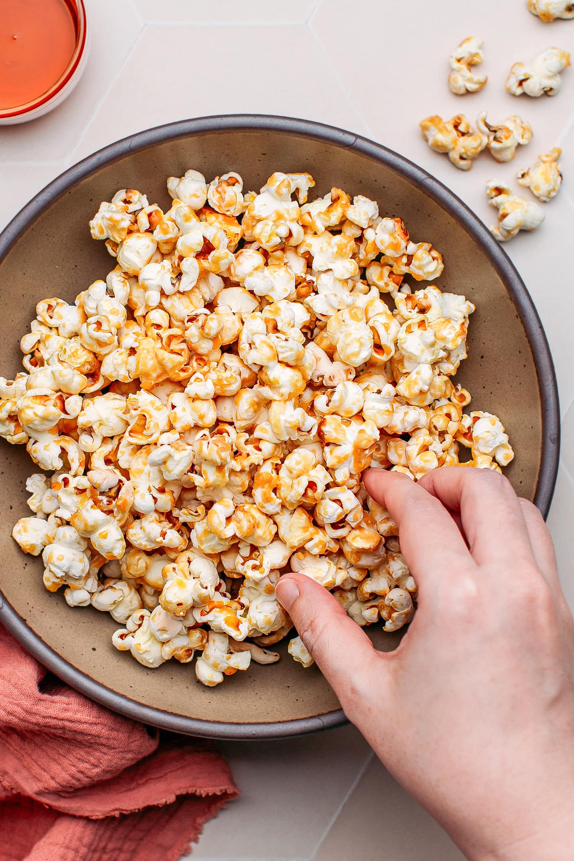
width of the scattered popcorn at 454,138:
2 cm
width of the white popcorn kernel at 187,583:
2 cm
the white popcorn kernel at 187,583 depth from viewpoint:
38 cm
